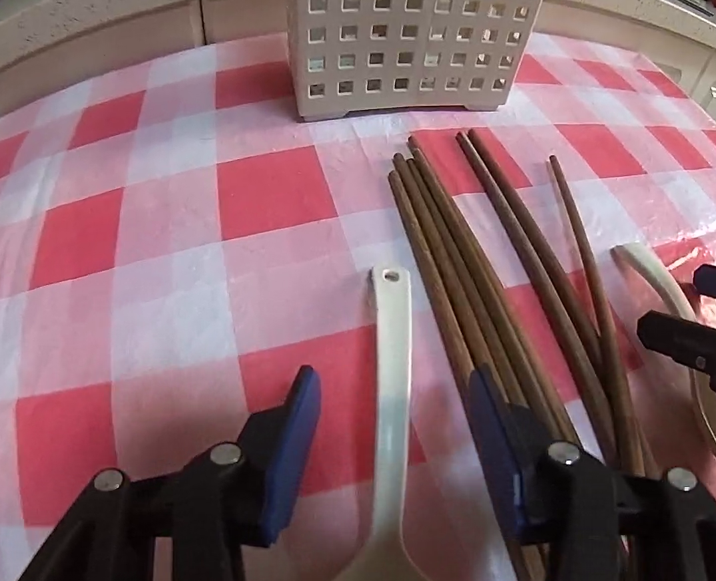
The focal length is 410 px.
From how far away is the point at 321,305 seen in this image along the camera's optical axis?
16.8cm

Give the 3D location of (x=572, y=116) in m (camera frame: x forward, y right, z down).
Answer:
(0.263, 0.163, -0.134)

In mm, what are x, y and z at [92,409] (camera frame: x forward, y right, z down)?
(137, -109, 49)

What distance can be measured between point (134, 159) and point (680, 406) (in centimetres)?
32.5

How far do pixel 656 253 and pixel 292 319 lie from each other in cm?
20.3

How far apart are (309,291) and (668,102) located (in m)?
0.430

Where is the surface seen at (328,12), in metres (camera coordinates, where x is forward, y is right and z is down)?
(0.174, -0.018, -0.141)

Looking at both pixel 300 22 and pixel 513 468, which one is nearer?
pixel 513 468

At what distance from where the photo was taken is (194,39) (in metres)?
0.286

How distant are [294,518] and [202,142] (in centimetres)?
20.6

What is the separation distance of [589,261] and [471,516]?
13.3 cm

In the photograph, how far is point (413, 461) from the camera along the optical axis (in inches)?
5.31

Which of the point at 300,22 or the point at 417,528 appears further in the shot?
the point at 300,22

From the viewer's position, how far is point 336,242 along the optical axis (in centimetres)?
18.5

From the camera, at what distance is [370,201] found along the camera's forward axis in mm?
200

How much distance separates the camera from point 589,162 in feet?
0.762

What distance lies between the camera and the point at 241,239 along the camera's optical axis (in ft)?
0.606

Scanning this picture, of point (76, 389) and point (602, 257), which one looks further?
point (602, 257)

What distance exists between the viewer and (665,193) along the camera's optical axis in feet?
0.733

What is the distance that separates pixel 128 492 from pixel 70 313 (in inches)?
5.12

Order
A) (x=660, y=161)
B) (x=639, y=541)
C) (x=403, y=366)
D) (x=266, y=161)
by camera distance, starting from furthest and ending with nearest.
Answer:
(x=660, y=161)
(x=266, y=161)
(x=403, y=366)
(x=639, y=541)

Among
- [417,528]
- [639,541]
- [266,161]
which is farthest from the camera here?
[266,161]

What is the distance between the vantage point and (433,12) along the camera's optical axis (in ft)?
0.599
